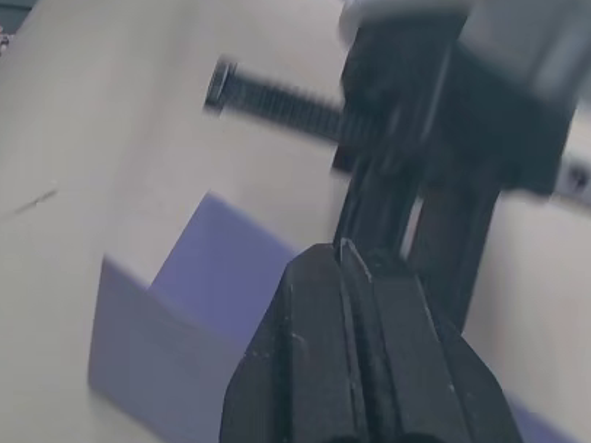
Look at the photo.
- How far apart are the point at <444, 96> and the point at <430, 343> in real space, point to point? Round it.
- about 0.06 m
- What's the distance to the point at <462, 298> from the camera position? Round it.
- about 0.13 m
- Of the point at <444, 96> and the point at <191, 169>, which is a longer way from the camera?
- the point at <191, 169>
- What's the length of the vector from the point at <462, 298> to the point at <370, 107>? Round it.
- about 0.05 m
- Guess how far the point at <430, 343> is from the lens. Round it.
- about 0.07 m
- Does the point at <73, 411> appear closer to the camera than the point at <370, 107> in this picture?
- no
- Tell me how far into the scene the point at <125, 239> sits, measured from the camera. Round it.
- about 0.21 m
